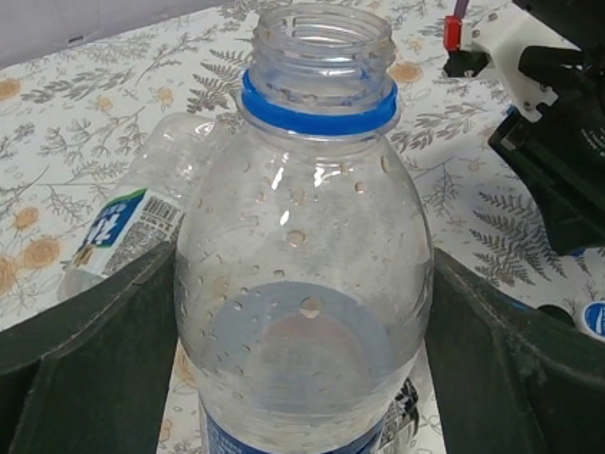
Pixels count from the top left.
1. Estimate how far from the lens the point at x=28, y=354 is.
Depth: 79 mm.
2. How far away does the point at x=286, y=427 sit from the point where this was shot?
About 132 mm from the camera.
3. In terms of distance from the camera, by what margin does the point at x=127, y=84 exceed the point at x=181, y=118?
111 mm.
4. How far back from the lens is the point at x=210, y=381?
It's 134 mm away.
